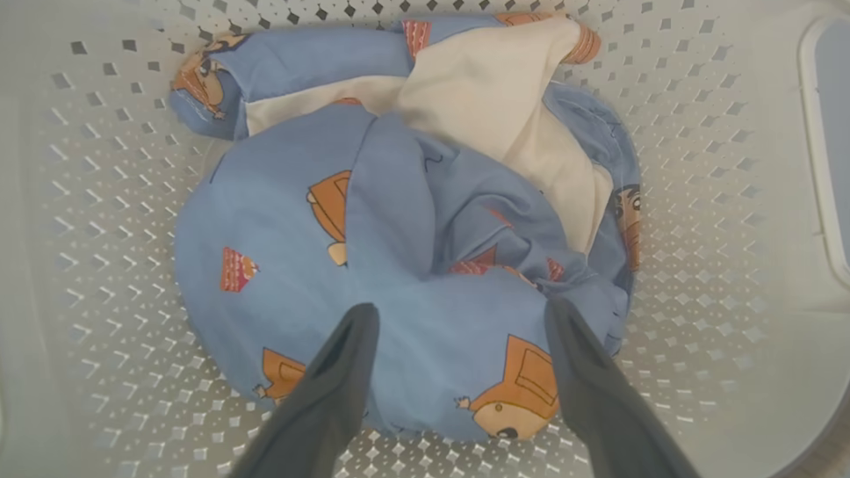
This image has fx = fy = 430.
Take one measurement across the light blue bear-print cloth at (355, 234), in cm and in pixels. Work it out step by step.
Physical span ≈ 22.4 cm
Opposite edges: (175, 238), (618, 229)
Apparent span = √((618 - 175)² + (238 - 229)²) = 443 px
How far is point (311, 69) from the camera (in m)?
0.185
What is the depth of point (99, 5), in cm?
13.8
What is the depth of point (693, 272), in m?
0.213
